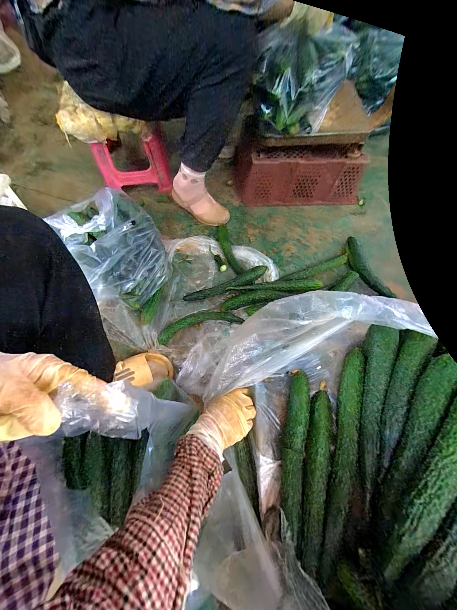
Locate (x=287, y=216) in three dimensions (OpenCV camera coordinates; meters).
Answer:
(0.225, -0.338, 0.814)

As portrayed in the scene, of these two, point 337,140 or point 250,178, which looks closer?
point 337,140

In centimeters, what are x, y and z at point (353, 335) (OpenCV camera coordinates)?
(27.2, 6.5, 46.2)

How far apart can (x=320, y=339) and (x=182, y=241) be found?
0.546m

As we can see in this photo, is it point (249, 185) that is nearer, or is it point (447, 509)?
point (447, 509)

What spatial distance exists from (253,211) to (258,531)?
86.4 centimetres

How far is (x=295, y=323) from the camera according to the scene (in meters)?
0.425

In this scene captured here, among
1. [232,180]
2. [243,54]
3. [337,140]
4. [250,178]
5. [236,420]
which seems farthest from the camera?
[232,180]

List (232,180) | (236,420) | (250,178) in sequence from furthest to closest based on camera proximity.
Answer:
(232,180) > (250,178) > (236,420)

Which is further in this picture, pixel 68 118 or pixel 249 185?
pixel 249 185

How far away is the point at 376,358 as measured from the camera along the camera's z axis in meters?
0.382

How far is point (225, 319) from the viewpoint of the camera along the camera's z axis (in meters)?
0.626

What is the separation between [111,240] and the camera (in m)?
0.520

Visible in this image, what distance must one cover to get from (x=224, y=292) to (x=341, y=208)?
59.5cm

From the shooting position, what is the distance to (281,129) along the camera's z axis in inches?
25.22

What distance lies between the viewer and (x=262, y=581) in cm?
28.1

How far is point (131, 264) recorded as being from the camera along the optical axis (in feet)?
1.702

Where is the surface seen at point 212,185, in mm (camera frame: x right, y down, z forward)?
(-67, -501, 889)

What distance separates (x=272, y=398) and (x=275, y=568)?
0.219 m

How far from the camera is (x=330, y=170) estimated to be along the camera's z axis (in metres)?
0.756

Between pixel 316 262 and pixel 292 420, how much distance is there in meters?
0.517

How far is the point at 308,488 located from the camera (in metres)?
0.344

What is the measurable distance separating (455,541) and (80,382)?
0.446 m
